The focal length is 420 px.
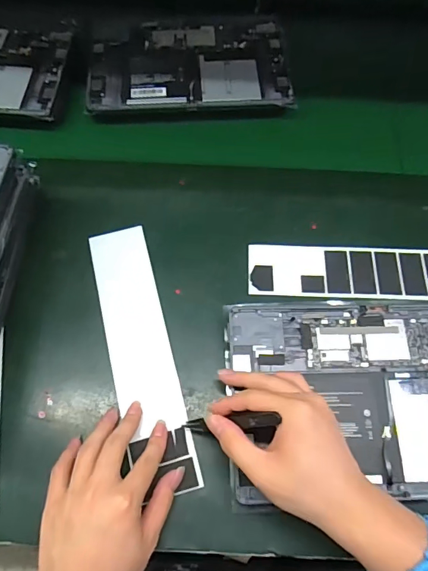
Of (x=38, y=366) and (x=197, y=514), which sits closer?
(x=197, y=514)

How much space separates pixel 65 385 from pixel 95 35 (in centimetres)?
45.3

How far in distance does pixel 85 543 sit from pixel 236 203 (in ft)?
1.15

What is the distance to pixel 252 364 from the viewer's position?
38.5 centimetres

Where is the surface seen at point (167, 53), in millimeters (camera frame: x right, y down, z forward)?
(-61, -302, 555)

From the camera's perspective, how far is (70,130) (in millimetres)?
510

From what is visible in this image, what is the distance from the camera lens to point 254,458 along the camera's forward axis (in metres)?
0.30

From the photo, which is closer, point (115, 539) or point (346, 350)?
point (115, 539)

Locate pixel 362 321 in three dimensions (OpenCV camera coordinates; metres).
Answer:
(0.140, 0.034, 0.400)

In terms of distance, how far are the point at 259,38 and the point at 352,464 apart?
530 mm

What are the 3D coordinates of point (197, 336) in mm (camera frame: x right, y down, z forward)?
(-16, 50, 419)

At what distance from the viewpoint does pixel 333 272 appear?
1.470 ft

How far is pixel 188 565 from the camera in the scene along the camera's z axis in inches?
17.95

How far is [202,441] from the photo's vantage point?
1.257ft

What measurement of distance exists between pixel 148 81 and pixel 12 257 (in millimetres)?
279

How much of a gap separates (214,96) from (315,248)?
23.0 cm

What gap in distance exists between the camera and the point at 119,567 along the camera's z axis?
304 mm

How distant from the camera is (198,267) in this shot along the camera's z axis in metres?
0.45

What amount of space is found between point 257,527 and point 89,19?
634mm

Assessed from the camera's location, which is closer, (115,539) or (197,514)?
(115,539)

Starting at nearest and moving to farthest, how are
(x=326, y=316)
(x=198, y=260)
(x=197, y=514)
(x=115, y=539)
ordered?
(x=115, y=539)
(x=197, y=514)
(x=326, y=316)
(x=198, y=260)

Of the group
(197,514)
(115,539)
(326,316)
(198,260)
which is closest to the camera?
(115,539)

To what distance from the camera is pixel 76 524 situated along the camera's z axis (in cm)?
30.4
